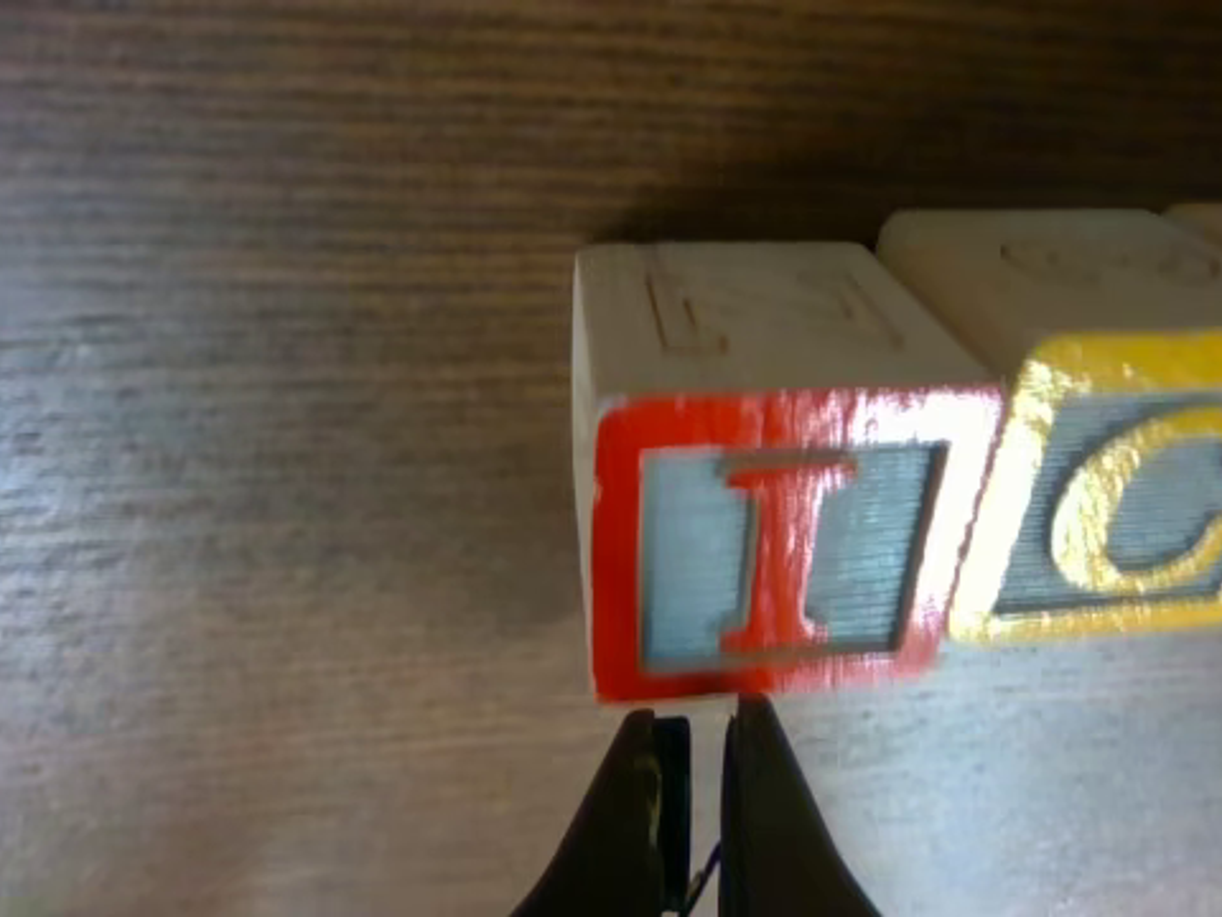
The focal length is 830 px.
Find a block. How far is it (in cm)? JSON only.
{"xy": [1192, 368], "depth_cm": 5.9}
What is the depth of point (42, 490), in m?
0.086
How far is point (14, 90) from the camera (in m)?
0.067
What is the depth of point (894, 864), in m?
0.147
